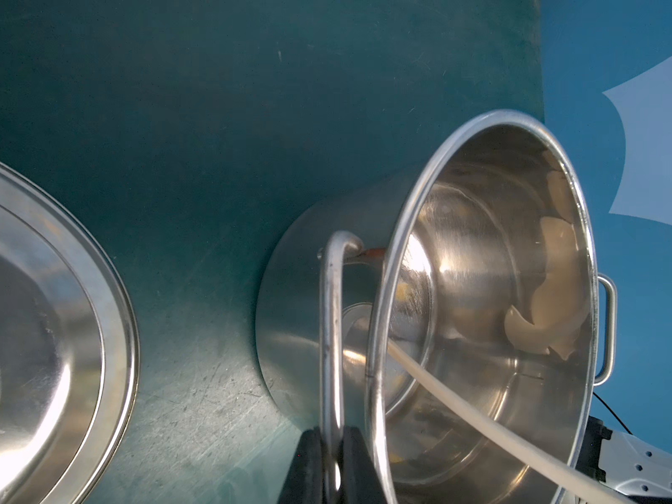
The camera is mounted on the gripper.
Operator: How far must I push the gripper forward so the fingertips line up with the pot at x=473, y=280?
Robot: It's 8.1 inches.
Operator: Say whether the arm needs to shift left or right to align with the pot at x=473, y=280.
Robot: I'd say right.
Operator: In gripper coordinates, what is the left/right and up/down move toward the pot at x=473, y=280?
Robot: Move 5.9 inches to the right and 2.7 inches down.
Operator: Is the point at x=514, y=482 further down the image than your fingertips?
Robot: Yes.
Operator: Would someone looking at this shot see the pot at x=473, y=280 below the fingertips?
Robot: No.
